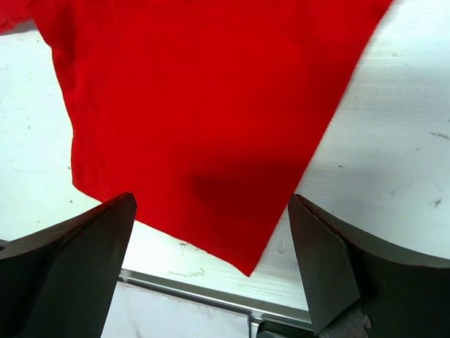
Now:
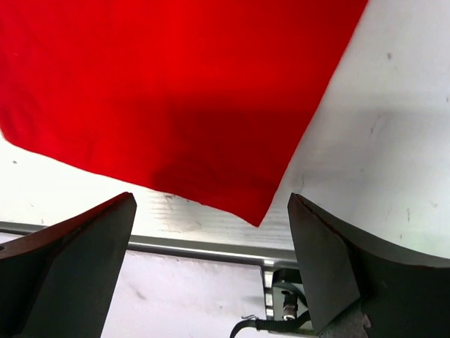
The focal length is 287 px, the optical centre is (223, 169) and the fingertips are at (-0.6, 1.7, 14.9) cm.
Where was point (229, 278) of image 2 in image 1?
[221, 325]
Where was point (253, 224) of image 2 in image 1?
[245, 274]
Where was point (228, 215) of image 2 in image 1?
[226, 265]
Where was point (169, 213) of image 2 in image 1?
[180, 259]
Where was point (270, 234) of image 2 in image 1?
[258, 286]
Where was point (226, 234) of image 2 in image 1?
[223, 282]
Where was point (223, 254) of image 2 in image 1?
[218, 301]
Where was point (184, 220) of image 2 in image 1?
[191, 266]
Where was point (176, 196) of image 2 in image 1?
[188, 244]
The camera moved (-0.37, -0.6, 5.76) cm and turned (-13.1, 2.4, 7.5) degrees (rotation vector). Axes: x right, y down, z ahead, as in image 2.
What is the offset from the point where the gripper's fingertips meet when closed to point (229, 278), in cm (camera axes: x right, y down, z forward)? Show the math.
In image 1: (221, 325)
Lens distortion: small
Corrected for the turn = (221, 325) rotated by (13.1, -2.4, -7.5) degrees = (224, 248)
Disparity in y = 248 − 278 = -30 px
Pixels from centre = 248 − 169 = 79 px
Depth = (focal length × move down − pixels from centre × move ahead) / disparity = (287 × (-0.6) − 79 × 5.76) / (-30) = (-172.2 − 455.04) / (-30) = -627.24 / (-30) = 20.9 cm
Right of the camera = (x − centre x) × depth / focal length = (229 − 223) × 20.9 / 287 = 0.4 cm
Down from the camera = (y − centre y) × depth / focal length = (278 − 169) × 20.9 / 287 = 7.9 cm
From the fingertips = (right, down, depth) − fingertips = (0.4, 7.9, 20.9) − (-0.6, 1.7, 14.9) = (1.0, 6.2, 6.0) cm
Between the fingers? no
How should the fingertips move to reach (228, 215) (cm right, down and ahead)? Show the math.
In image 1: (226, 265)
Lens distortion: small
Corrected for the turn = (226, 265) rotated by (13.1, -2.4, -7.5) degrees = (222, 196)
Disparity in y = 196 − 215 = -19 px
Pixels from centre = 196 − 169 = 27 px
Depth = (focal length × move down − pixels from centre × move ahead) / disparity = (287 × (-0.6) − 27 × 5.76) / (-19) = (-172.2 − 155.52) / (-19) = -327.72 / (-19) = 17.2 cm
Right of the camera = (x − centre x) × depth / focal length = (228 − 223) × 17.2 / 287 = 0.3 cm
Down from the camera = (y − centre y) × depth / focal length = (215 − 169) × 17.2 / 287 = 2.8 cm
From the fingertips = (right, down, depth) − fingertips = (0.3, 2.8, 17.2) − (-0.6, 1.7, 14.9) = (0.9, 1.1, 2.3) cm
Between the fingers? no
